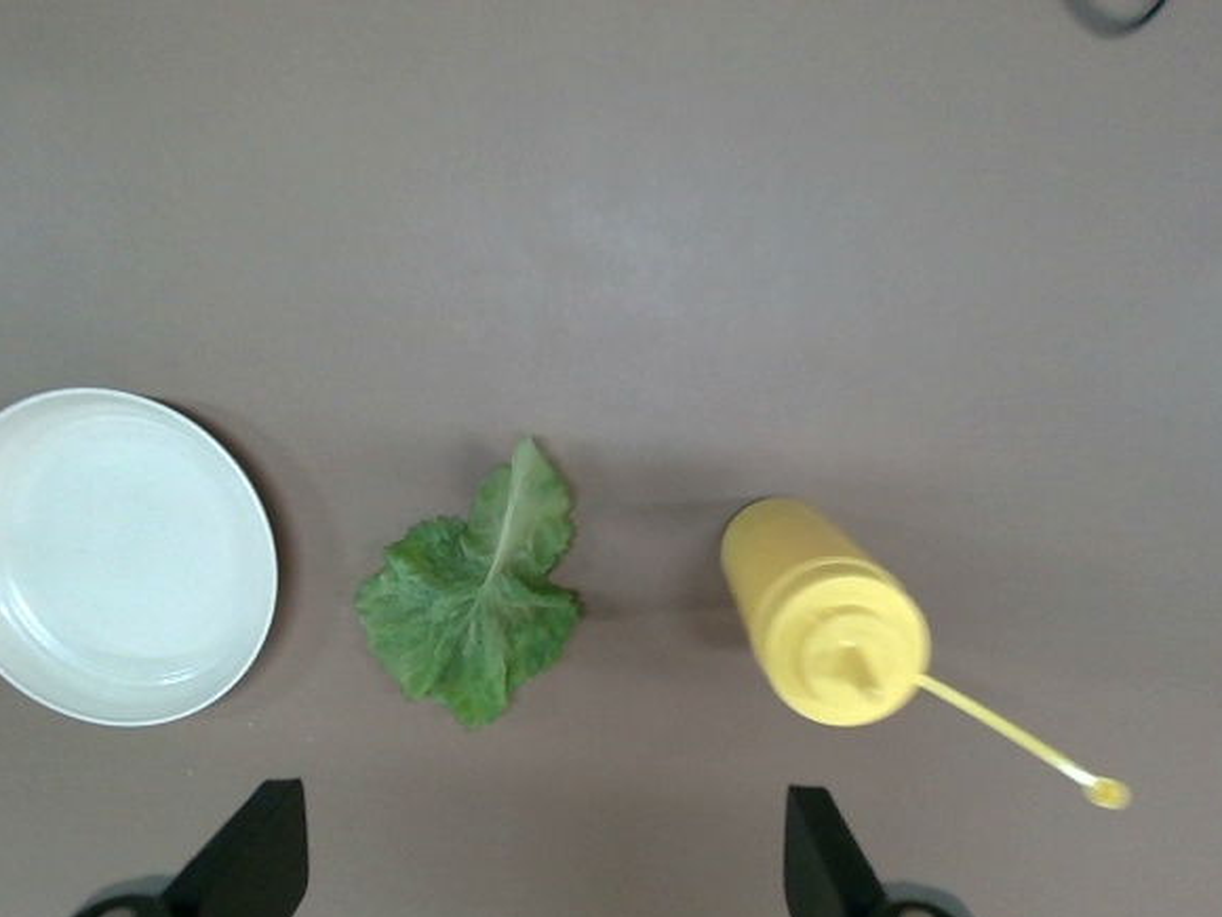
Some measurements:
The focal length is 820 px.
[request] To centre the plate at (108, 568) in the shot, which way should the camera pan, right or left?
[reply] left
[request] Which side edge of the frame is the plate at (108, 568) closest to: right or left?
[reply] left
